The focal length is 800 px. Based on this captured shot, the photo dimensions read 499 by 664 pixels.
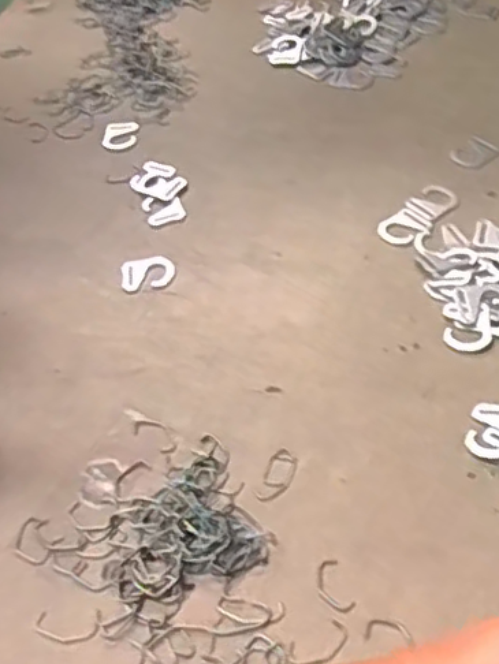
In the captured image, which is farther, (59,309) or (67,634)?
(59,309)

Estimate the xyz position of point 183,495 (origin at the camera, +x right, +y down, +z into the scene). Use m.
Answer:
(-0.044, 0.108, 0.532)

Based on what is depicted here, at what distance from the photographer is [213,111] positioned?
0.855 metres

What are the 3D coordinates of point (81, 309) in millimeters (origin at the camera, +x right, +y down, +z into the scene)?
(-139, -19, 657)

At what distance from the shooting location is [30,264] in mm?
710

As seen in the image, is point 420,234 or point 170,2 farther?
point 170,2

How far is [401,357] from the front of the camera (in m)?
0.600

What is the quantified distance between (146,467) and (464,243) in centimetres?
33.4

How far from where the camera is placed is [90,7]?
1.063m

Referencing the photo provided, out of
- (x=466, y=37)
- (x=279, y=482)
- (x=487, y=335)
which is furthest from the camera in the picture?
(x=466, y=37)

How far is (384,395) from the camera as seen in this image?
0.576 metres

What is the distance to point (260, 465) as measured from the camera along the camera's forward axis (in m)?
0.549

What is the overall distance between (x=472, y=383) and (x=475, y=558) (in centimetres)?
13.5

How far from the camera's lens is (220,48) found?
94.6 cm

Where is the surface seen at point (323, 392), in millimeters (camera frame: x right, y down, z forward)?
(54, 44, 583)

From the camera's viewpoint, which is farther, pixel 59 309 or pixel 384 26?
pixel 384 26

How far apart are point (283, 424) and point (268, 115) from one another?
1.304ft

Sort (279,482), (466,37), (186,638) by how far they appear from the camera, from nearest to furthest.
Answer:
(186,638) → (279,482) → (466,37)

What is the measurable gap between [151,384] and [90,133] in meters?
0.375

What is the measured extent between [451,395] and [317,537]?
0.483ft

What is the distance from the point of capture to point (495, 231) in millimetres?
667

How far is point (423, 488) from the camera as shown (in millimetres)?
527

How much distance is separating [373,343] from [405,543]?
0.537ft
